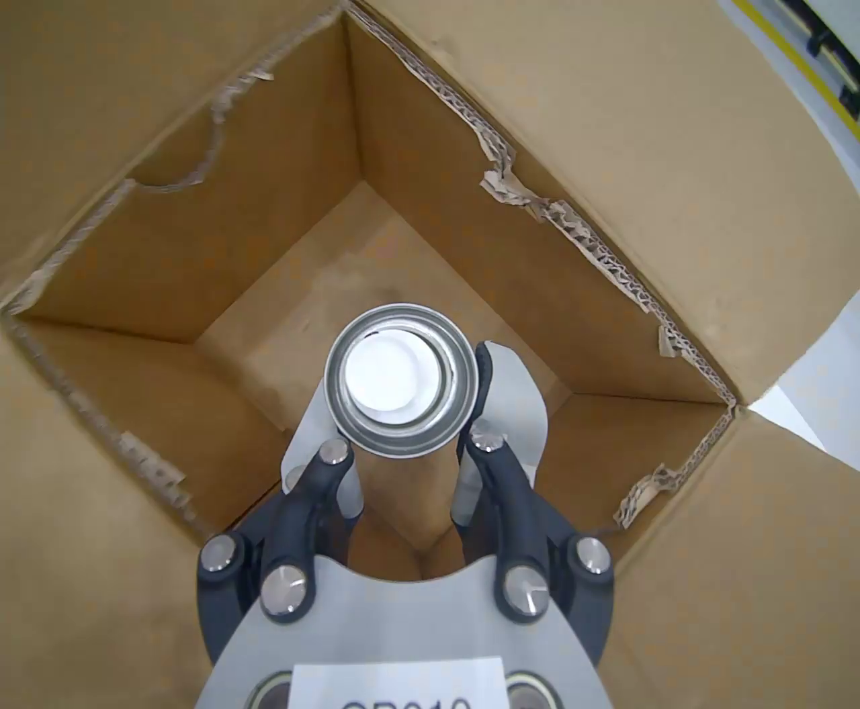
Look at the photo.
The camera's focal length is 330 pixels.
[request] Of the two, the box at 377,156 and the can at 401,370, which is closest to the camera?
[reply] The can.
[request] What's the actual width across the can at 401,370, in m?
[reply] About 0.043 metres.
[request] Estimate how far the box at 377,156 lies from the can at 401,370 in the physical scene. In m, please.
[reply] About 0.239 metres.
